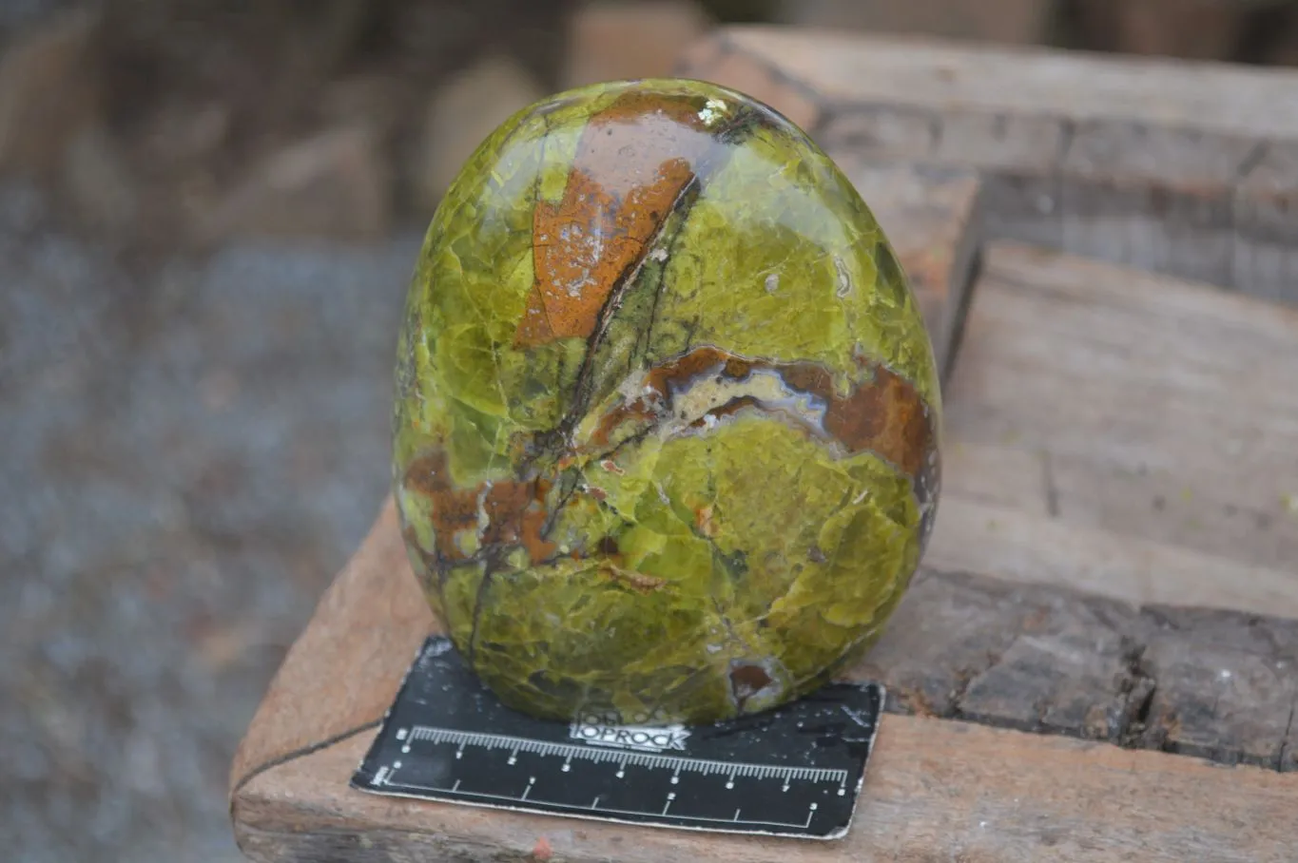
Query: How far is the green opal free form from me, looking through this camera?
Result: 37.4 cm
Query: The black scale card is how far from the camera?
Result: 39.6 cm
Query: what is distance of the point at [587, 173] to the camera
Result: 37.2 cm
